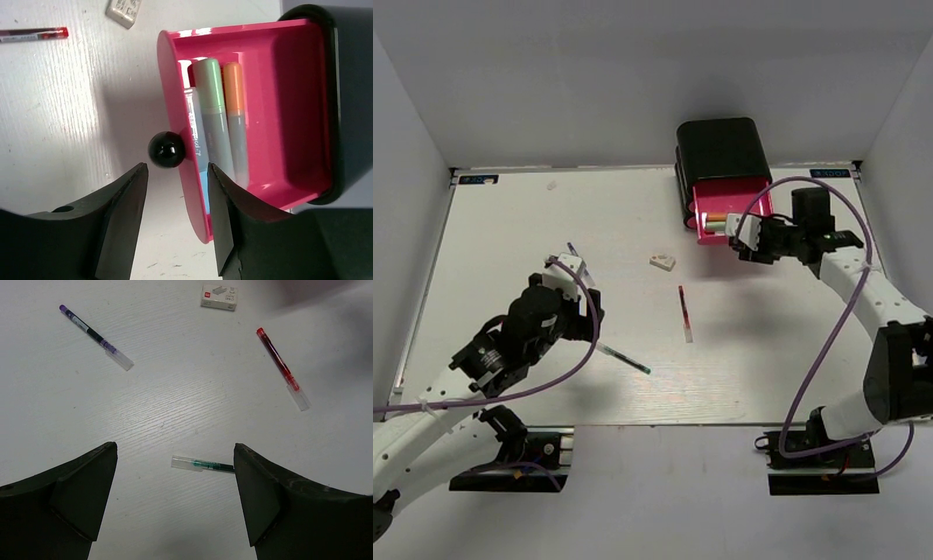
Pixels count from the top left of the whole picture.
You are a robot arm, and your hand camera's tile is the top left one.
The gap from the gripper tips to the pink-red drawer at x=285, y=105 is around 14 cm.
